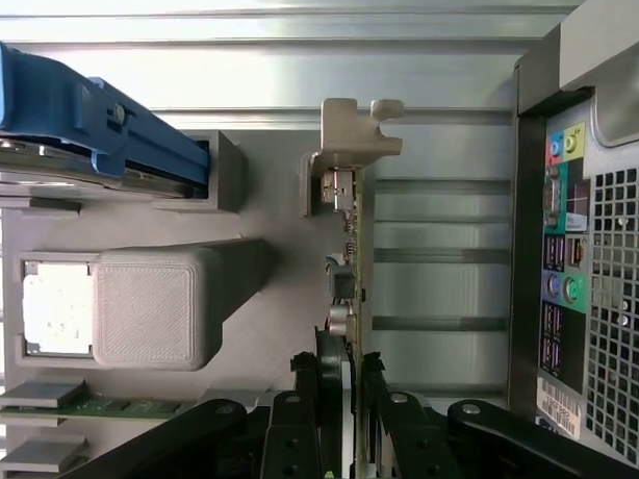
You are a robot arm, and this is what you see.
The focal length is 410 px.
(1) depth of the spot at pixel [353, 135]
(A) 13.3 centimeters
(B) 6.1 centimeters
Solution: (A)
(2) How far does the spot at pixel [279, 244] lie from the point of view of this shot?
(A) 6.1 centimeters
(B) 11.9 centimeters
(C) 23.4 centimeters
Solution: (C)
(3) What's the depth to the spot at pixel [352, 417]?
(A) 57.1 centimeters
(B) 13.0 centimeters
(C) 27.3 centimeters
(D) 119.6 centimeters
Solution: (B)
(4) Estimate the camera's range to the grey bracket at [348, 145].
(A) 13.3 centimeters
(B) 23.9 centimeters
(C) 7.4 centimeters
(D) 4.1 centimeters
Solution: (A)
(5) For this image, determine the depth of the spot at pixel [543, 262].
(A) 30.5 centimeters
(B) 21.6 centimeters
(C) 15.4 centimeters
Solution: (B)
(6) Can you tell how far the spot at pixel [379, 420] is from the camera?
(A) 10.4 centimeters
(B) 2.3 centimeters
(C) 21.9 centimeters
(D) 4.9 centimeters
Solution: (A)
(7) Could you estimate how far the spot at pixel [431, 210] is from the camera?
(A) 23.7 centimeters
(B) 14.9 centimeters
(C) 37.6 centimeters
Solution: (A)
